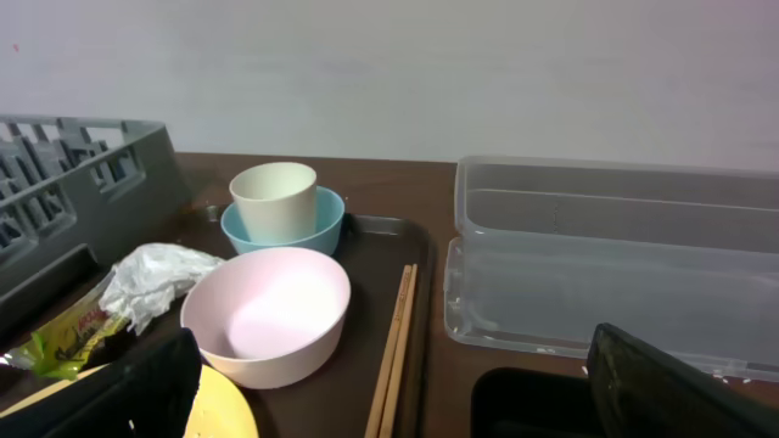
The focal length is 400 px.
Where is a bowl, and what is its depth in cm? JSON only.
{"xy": [263, 309], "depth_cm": 33.1}
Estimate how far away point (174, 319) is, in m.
0.327
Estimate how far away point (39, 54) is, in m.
0.618
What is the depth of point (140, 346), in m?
0.303
